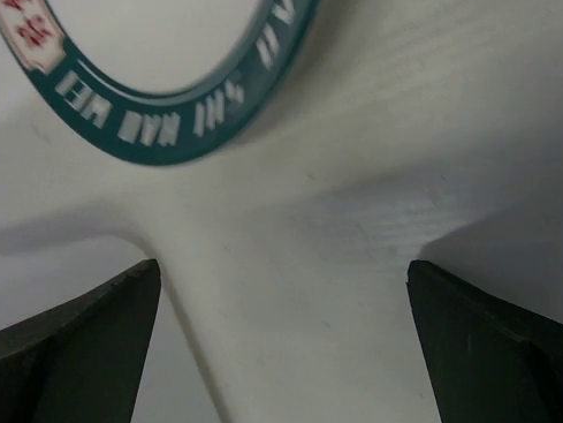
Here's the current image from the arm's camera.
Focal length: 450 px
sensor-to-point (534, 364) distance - 0.076 m
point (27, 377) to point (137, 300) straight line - 0.053 m
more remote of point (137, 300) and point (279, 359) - Point (279, 359)
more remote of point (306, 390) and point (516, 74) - Point (306, 390)
